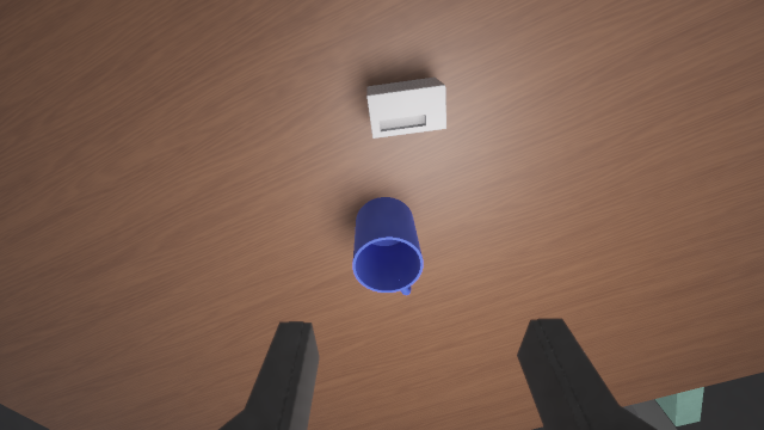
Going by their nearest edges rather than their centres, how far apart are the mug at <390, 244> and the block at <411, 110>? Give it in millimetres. 96 millimetres
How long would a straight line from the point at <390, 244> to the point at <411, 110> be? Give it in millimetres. 203 millimetres
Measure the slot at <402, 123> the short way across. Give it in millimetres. 11 millimetres
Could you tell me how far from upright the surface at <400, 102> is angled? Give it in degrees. 90 deg
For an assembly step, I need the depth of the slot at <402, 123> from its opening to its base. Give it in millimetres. 9 millimetres
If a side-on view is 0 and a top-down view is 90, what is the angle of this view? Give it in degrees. 60 deg
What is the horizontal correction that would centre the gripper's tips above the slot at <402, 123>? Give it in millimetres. 17 millimetres
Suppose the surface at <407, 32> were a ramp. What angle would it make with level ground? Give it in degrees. 0 deg
